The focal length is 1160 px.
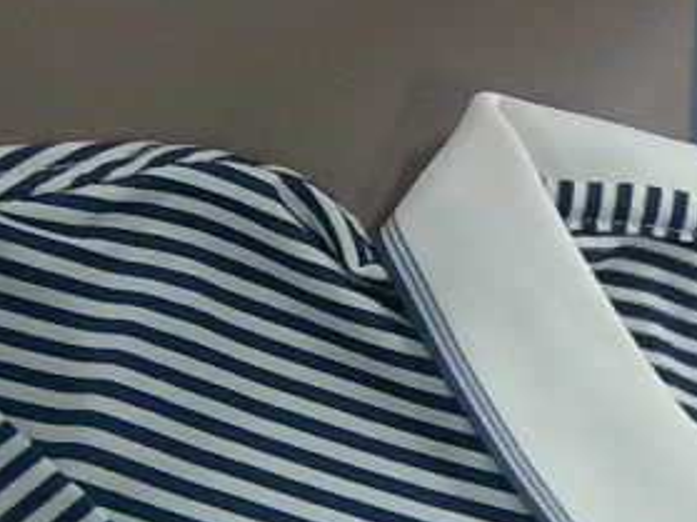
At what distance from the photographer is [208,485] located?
225 mm

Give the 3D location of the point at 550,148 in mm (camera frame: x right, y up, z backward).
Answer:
(45, 25, -254)

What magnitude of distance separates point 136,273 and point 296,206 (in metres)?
0.034

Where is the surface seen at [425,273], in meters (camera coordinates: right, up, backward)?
(0.016, -0.003, -0.239)

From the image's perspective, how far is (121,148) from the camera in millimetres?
241

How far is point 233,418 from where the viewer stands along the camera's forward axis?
9.06 inches

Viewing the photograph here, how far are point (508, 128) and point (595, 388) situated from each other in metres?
0.057

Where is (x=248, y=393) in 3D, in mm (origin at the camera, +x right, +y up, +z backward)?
(-19, -25, -233)

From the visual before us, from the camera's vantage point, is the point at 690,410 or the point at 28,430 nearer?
the point at 28,430

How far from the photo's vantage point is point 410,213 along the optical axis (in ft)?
0.795

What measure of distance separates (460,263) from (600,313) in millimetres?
32

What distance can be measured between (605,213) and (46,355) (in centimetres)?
12.0

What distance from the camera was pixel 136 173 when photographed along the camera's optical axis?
0.776ft

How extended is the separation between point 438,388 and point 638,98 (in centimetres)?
9.3

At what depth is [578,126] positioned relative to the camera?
0.257 meters

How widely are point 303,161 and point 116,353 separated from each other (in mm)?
58

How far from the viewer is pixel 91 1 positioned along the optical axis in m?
0.254

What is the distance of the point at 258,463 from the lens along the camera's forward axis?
0.751 ft

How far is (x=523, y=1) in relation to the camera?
0.280 meters

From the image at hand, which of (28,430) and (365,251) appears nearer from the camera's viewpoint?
(28,430)
